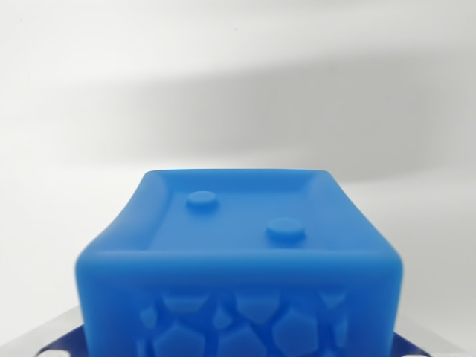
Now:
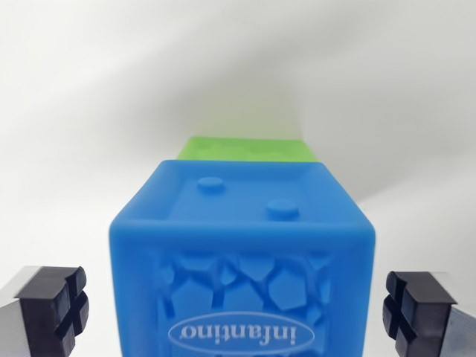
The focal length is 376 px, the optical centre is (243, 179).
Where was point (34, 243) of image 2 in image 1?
[53, 285]
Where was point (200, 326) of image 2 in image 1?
out of view
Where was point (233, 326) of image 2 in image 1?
out of view
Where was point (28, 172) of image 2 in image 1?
[71, 236]
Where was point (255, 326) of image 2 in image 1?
out of view
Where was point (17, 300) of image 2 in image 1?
out of view
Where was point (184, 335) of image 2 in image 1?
out of view
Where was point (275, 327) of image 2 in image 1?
out of view
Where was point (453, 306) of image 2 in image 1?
out of view
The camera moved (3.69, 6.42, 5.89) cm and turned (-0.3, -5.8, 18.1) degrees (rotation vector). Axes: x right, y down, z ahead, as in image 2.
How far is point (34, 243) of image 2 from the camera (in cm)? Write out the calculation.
In image 1: (53, 285)
Lens distortion: small
Without the rotation = (53, 285) rotated by (0.3, 5.8, -18.1) degrees = (138, 325)
Parallax in x = 138 − 34 = 104 px
Pixels from centre = 138 − 243 = -105 px
Depth = (focal length × move right − pixels from centre × move ahead) / parallax = (376 × 3.69 − (-105) × 5.89) / 104 = (1387.44 − (-618.45)) / 104 = 2005.89 / 104 = 19.3 cm
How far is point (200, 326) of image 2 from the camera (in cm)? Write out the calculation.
In image 1: out of view, so can't triangulate
Depth by eye ≈ 8.3 cm
